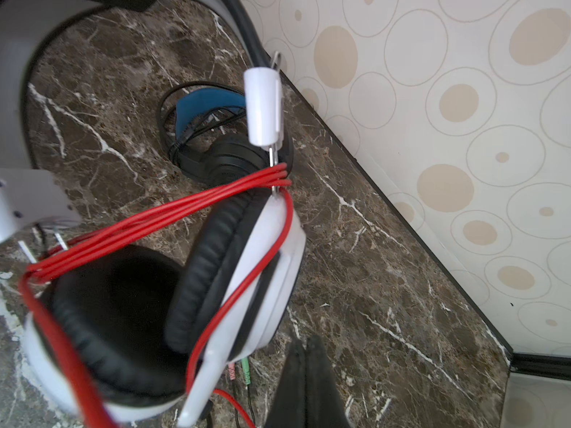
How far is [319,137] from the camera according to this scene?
1.725ft

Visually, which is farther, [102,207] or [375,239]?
[375,239]

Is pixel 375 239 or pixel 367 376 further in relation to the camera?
pixel 375 239

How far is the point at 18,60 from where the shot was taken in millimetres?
141

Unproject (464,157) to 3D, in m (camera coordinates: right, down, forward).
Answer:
(0.326, -0.097, 0.413)

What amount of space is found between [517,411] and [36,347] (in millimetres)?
784

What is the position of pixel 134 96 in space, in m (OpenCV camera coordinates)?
(-0.240, -0.178, 0.414)

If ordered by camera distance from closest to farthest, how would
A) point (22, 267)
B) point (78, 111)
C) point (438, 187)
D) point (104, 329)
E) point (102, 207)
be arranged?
point (104, 329) → point (22, 267) → point (102, 207) → point (78, 111) → point (438, 187)

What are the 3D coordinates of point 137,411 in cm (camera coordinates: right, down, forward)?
(-7.4, 9.4, 13.2)

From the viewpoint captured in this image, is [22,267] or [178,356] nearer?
[178,356]

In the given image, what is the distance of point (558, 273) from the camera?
15.62 inches

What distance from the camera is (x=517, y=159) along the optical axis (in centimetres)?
36.0

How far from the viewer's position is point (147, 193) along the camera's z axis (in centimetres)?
36.8

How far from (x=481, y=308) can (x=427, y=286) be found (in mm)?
189

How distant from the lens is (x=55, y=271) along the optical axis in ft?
0.442

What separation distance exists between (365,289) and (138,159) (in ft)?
1.376

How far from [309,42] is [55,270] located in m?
0.547

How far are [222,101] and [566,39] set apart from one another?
0.480m

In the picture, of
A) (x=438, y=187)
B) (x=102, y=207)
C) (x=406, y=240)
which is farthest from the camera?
(x=406, y=240)

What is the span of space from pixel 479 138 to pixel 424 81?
0.130 metres

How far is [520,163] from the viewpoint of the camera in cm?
35.9

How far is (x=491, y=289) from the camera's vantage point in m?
0.502

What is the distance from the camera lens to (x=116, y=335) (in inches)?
4.98
